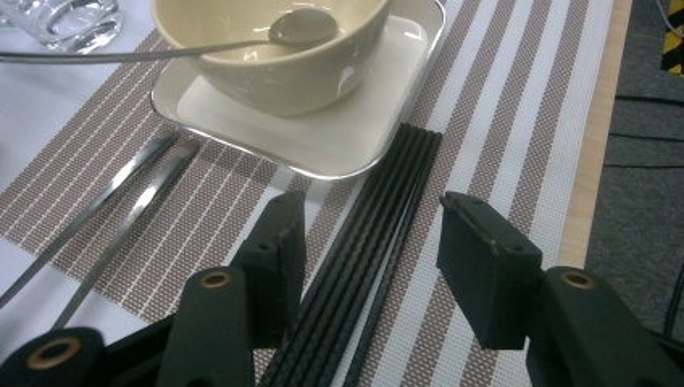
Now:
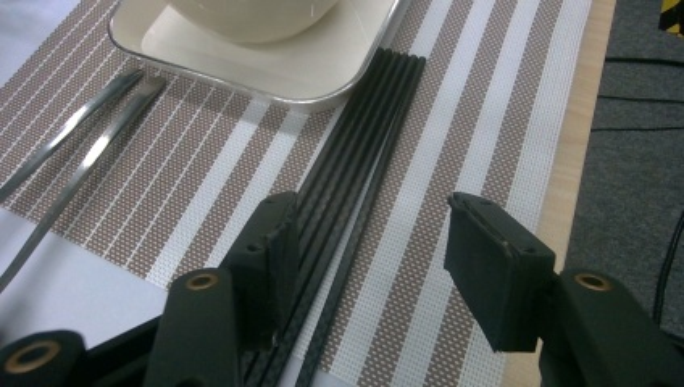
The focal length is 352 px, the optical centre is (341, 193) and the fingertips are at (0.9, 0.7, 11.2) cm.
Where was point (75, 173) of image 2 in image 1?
[118, 228]
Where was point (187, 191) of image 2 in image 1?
[218, 254]
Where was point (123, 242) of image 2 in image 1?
[157, 302]
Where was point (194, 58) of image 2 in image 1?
[225, 124]
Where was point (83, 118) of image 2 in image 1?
[125, 177]
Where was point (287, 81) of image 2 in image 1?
[313, 150]
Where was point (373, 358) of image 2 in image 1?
out of view
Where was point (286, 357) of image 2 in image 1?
out of view
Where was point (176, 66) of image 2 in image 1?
[209, 131]
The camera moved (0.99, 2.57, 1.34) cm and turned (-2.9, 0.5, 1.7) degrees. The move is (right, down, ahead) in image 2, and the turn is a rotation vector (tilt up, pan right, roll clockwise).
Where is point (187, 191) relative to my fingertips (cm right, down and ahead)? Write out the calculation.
In image 1: (218, 254)
Lens distortion: small
Without the rotation = (218, 254) rotated by (2.9, -0.5, -1.7) degrees = (217, 240)
Shift in y = 240 - 191 = 49 px
Pixels from centre = 240 - 193 = 47 px
Depth = (focal length * move down - pixels from centre * move ahead) / shift = (352 * 2.57 - 47 * 1.34) / 49 = (904.64 - 62.98) / 49 = 841.66 / 49 = 17.2 cm
Right of the camera = (x - centre x) * depth / focal length = (187 - 341) * 17.2 / 352 = -7.5 cm
Down from the camera = (y - centre y) * depth / focal length = (191 - 193) * 17.2 / 352 = -0.1 cm
From the fingertips = (right, down, depth) - fingertips = (-7.5, -0.1, 17.2) - (0.9, 0.7, 11.2) = (-8.4, -0.8, 6.0) cm
If I closed now, would that point be between the fingertips? no
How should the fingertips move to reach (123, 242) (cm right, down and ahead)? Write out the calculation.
In image 1: (157, 302)
Lens distortion: small
Without the rotation = (157, 302) rotated by (2.9, -0.5, -1.7) degrees = (159, 289)
Shift in y = 289 - 242 = 47 px
Pixels from centre = 289 - 193 = 96 px
Depth = (focal length * move down - pixels from centre * move ahead) / shift = (352 * 2.57 - 96 * 1.34) / 47 = (904.64 - 128.64) / 47 = 776 / 47 = 16.5 cm
Right of the camera = (x - centre x) * depth / focal length = (123 - 341) * 16.5 / 352 = -10.2 cm
Down from the camera = (y - centre y) * depth / focal length = (242 - 193) * 16.5 / 352 = 2.3 cm
From the fingertips = (right, down, depth) - fingertips = (-10.2, 2.3, 16.5) - (0.9, 0.7, 11.2) = (-11.1, 1.6, 5.3) cm
If I closed now, would that point be between the fingertips? no
